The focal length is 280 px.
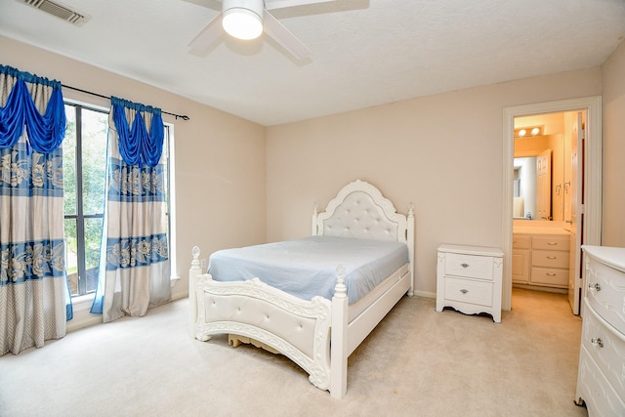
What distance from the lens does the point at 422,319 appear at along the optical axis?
2.94m

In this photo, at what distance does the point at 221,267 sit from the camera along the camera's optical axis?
250 cm

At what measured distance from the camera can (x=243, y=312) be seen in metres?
2.23

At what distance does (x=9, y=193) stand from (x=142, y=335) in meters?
1.58

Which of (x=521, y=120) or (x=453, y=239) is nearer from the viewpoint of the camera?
(x=453, y=239)

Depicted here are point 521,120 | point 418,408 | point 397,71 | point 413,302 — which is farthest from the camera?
point 521,120

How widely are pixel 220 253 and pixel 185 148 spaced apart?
68.8 inches

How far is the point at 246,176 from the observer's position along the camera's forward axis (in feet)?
15.1

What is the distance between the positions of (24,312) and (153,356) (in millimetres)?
1161

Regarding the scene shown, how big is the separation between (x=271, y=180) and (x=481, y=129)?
3.23m

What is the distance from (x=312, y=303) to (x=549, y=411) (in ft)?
4.93

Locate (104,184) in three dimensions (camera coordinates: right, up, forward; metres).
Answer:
(-2.22, 0.26, 2.99)

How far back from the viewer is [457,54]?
2.57 metres

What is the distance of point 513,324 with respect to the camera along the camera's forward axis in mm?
2828

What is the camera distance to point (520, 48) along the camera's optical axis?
246cm

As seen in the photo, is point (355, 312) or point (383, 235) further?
point (383, 235)

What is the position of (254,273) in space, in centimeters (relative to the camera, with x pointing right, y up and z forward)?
(-48, -54, 232)

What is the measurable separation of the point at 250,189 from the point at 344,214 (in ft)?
5.38

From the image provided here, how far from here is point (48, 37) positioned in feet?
7.66

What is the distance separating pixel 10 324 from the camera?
7.43ft

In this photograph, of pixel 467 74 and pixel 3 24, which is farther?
pixel 467 74

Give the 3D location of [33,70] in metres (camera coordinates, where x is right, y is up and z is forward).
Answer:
(-2.41, 1.19, 2.43)

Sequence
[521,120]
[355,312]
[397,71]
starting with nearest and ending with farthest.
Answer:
1. [355,312]
2. [397,71]
3. [521,120]
